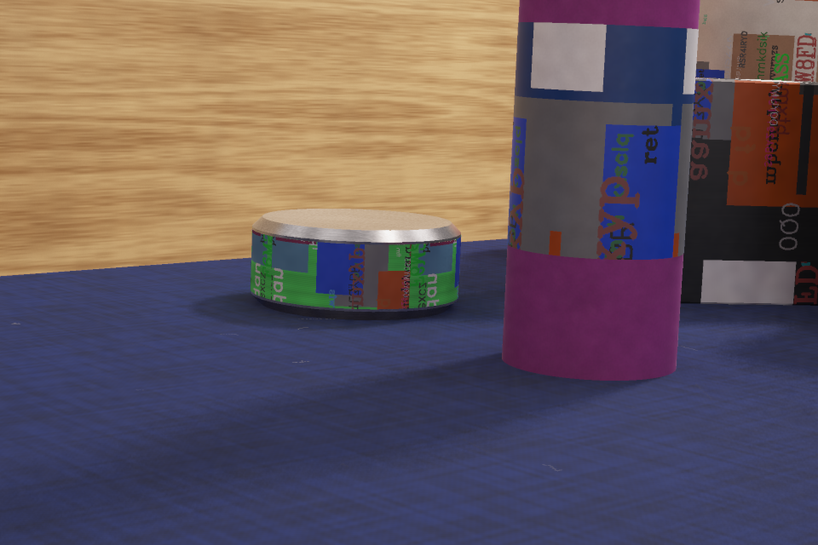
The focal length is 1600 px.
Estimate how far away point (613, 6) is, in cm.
50.6
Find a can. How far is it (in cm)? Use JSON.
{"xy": [355, 263], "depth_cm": 61.0}
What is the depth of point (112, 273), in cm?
71.0
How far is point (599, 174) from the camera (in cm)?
51.3
